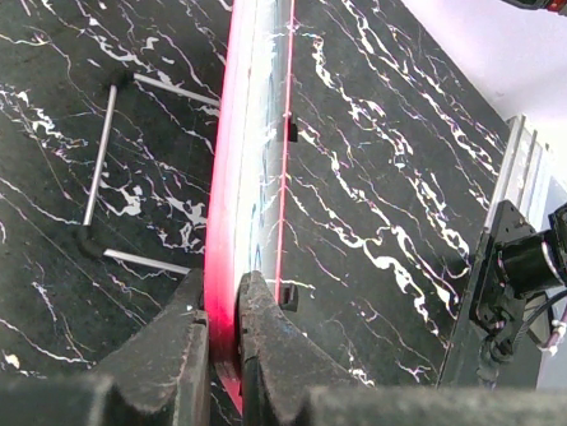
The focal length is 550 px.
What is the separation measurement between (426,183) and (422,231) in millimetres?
66

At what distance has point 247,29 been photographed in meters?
0.130

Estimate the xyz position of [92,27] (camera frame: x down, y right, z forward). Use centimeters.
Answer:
(-14.6, -15.0, 42.0)

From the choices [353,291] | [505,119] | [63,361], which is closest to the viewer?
[63,361]

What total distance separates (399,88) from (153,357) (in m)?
0.630

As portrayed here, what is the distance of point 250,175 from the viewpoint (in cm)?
12.6

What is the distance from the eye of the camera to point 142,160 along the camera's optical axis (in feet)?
1.332

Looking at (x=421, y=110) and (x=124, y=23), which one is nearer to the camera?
(x=124, y=23)

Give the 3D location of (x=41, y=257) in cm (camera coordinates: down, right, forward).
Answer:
(2.8, -15.2, 33.3)

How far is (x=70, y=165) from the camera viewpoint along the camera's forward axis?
14.47 inches

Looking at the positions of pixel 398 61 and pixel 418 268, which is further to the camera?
pixel 398 61

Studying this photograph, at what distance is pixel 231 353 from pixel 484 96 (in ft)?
2.659

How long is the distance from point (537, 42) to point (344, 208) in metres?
0.424

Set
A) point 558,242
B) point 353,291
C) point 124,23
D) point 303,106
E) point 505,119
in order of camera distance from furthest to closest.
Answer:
point 505,119 > point 558,242 > point 303,106 > point 353,291 > point 124,23

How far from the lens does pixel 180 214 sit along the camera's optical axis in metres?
0.410

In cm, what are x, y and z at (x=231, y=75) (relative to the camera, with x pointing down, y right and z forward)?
(-3.1, -1.2, 12.4)

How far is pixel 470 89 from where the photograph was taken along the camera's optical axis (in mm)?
785

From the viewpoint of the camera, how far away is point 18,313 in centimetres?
31.4

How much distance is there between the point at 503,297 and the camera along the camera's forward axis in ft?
2.063

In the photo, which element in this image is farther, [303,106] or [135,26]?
[303,106]

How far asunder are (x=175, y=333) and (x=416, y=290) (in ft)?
1.588

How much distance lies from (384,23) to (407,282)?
1.122ft

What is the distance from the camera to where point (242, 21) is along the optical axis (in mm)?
132
